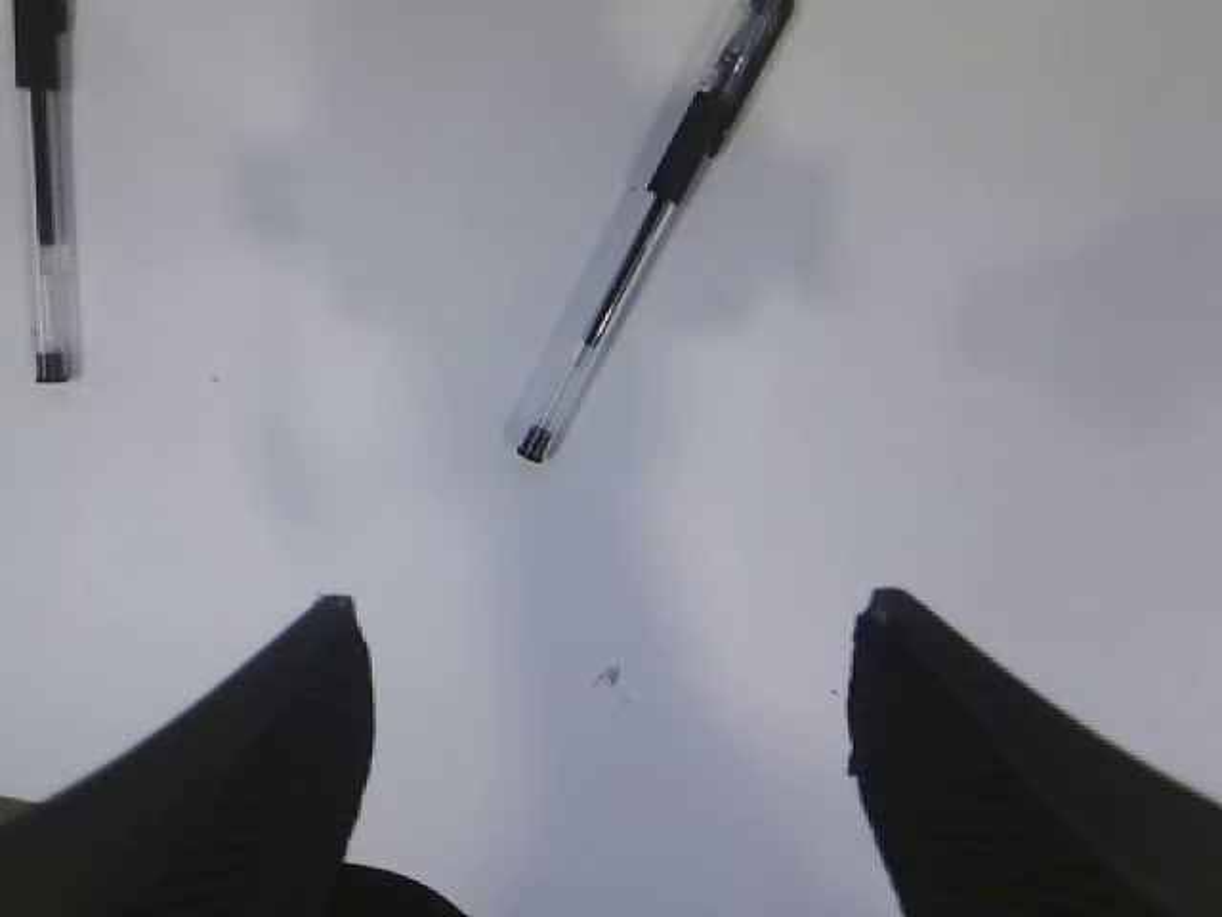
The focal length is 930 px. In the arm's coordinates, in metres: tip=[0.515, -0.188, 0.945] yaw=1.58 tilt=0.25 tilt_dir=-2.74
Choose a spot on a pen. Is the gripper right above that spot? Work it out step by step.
Pen: at (718, 100)
Where the gripper would land: (646, 408)
Error right in the picture ~ 0.019 m
Error up in the picture ~ 0.084 m
Picture right, in the arm's axes = (cos(yaw), sin(yaw)) = (cos(1.58), sin(1.58)) = (-0.009, 1.000)
Picture up, in the arm's axes = (-sin(yaw), cos(yaw)) = (-1.000, -0.009)
Move = error right * picture right + error up * picture up = 0.019 * (-0.009, 1.000) + 0.084 * (-1.000, -0.009) = (-0.084, 0.018) m
New position = tip + move = (0.515, -0.188) + (-0.084, 0.018) = (0.431, -0.170) m
Distance to move = sqrt((-0.084)**2 + 0.018**2) = 0.086 m
Lined up (within 0.02 m)? 0.086 >= 0.02, so no
